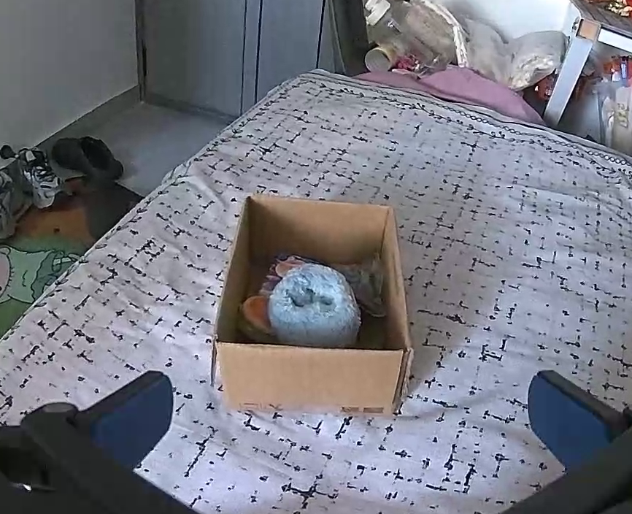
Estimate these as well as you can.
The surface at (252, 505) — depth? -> The surface at (252, 505) sits about 40.6cm away.
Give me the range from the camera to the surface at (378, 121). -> I'd say 88.9cm.
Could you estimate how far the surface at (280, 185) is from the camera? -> I'd estimate 74.0cm.
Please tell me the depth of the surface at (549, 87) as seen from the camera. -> Roughly 108.7cm from the viewpoint.
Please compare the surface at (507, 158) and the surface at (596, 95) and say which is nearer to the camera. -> The surface at (507, 158) is in front.
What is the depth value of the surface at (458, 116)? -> It's about 93.6cm away.
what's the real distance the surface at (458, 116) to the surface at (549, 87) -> Straight line: 32.4cm.
